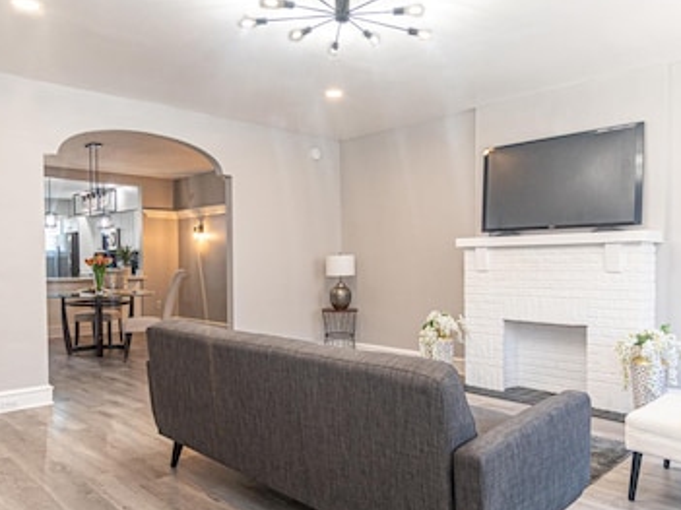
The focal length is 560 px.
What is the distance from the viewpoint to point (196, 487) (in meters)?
2.85

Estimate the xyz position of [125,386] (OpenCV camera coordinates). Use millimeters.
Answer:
(-2007, 1239, 5195)

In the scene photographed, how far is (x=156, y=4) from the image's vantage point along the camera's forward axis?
3.28m

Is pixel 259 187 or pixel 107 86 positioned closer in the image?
pixel 107 86

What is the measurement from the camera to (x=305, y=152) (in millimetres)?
6581

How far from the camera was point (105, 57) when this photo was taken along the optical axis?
13.4ft

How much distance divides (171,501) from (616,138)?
13.4ft

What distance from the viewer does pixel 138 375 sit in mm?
5763

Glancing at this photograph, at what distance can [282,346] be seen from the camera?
89.8 inches

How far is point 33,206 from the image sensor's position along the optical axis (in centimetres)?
458

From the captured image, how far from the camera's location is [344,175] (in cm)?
686

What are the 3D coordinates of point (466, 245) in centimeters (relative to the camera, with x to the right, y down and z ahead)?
(117, -8, 516)

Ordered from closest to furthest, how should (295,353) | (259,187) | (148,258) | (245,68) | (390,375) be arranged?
(390,375) < (295,353) < (245,68) < (259,187) < (148,258)

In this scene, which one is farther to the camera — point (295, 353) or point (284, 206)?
point (284, 206)

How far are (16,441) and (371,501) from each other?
9.09ft

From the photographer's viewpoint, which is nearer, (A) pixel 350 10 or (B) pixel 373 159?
(A) pixel 350 10

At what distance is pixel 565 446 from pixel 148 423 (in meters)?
2.99

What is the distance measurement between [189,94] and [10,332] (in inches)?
96.8

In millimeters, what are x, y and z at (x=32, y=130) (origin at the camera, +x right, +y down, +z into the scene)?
(-2496, -997, 4612)

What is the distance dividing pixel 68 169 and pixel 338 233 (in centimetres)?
462

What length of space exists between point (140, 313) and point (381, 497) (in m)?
8.18

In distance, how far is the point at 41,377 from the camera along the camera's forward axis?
15.0ft

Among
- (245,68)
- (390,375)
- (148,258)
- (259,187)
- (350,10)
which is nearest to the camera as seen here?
(390,375)
